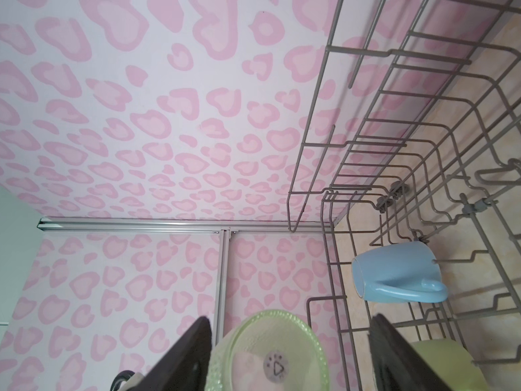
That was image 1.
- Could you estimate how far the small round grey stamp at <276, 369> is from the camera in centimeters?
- 10.3 centimeters
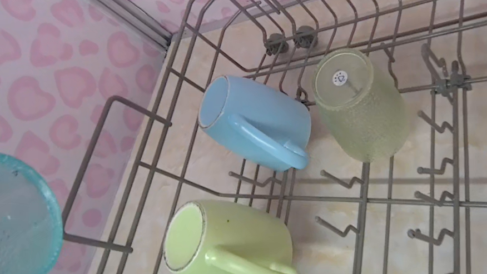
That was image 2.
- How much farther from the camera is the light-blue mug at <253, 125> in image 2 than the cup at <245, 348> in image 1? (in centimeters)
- 26.4 centimeters
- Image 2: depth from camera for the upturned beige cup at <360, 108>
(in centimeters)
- 29.7 centimeters
